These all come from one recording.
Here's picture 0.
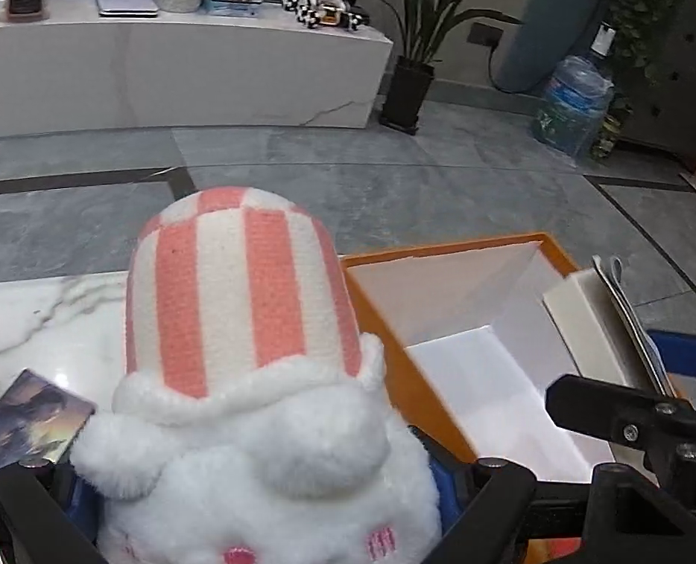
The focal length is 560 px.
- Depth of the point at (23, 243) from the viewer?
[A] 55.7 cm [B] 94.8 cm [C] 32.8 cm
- B
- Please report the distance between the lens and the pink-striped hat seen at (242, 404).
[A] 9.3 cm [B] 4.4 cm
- A
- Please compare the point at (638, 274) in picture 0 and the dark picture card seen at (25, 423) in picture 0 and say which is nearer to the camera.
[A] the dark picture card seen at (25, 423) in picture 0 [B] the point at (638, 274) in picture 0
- A
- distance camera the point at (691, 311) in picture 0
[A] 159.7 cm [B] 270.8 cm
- A
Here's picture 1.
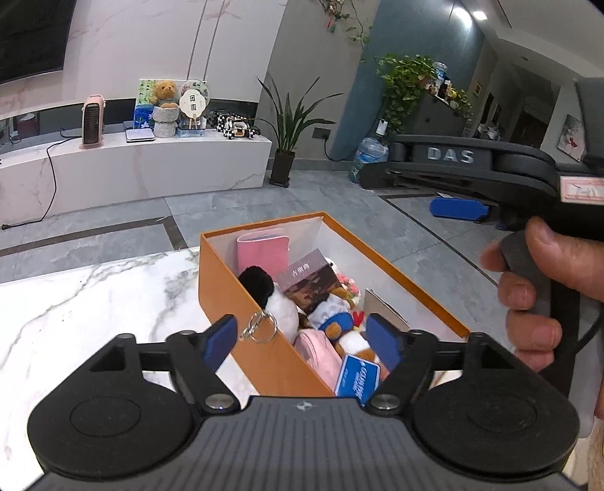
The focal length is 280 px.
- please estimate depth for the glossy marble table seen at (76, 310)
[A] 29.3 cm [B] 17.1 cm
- A
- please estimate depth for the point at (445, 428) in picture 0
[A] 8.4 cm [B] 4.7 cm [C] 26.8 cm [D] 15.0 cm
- C
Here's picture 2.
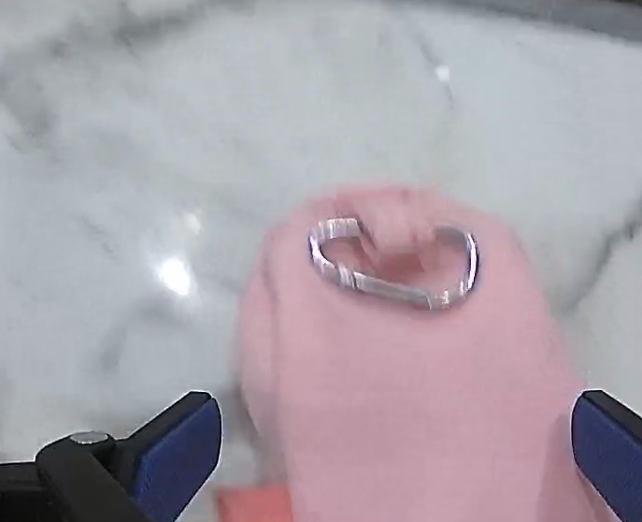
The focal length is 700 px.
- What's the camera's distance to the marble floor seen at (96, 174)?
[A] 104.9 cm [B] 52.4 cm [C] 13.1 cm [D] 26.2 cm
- D
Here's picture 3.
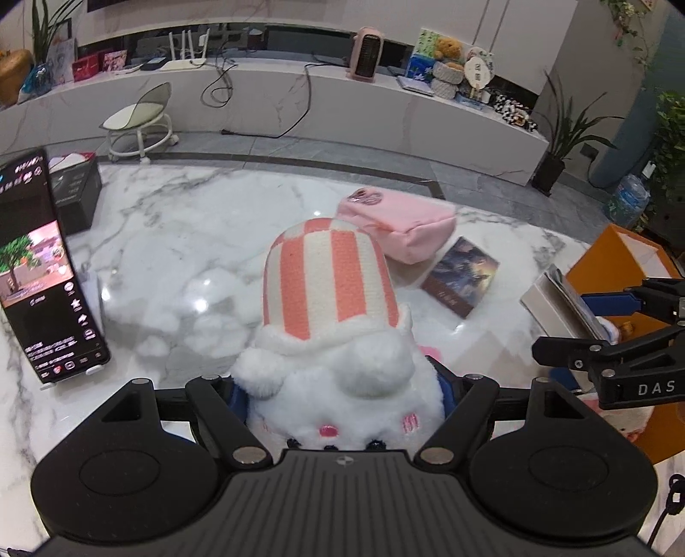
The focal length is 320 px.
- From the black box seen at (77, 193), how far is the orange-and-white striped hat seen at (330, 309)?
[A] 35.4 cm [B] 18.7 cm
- A
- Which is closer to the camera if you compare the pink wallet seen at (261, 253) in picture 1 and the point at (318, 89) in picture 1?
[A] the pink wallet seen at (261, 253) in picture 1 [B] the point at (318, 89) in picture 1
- A
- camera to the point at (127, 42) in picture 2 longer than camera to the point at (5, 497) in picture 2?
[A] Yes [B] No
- A
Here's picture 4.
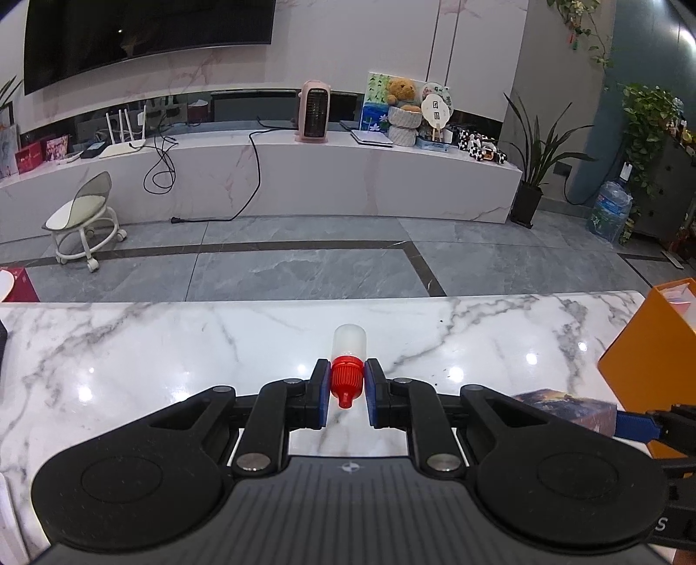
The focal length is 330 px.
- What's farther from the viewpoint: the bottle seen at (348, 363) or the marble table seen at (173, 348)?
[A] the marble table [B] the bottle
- A
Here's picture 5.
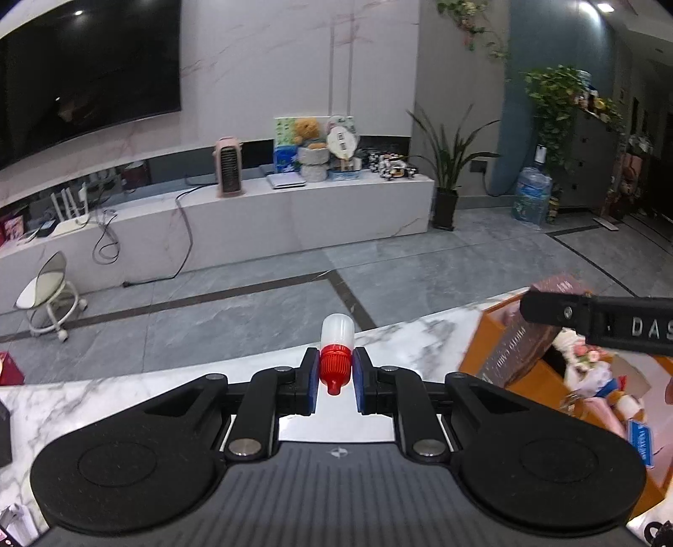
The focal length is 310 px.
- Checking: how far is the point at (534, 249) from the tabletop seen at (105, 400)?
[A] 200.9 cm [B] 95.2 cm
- A
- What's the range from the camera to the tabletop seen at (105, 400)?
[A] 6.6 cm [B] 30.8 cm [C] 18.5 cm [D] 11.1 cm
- B
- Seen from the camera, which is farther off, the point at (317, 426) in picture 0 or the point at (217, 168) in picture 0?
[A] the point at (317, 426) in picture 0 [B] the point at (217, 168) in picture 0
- B
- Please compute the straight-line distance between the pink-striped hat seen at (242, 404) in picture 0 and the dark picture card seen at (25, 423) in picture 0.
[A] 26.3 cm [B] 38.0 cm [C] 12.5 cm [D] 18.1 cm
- A
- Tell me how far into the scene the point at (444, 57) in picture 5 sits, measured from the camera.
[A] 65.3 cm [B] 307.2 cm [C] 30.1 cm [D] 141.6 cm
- D
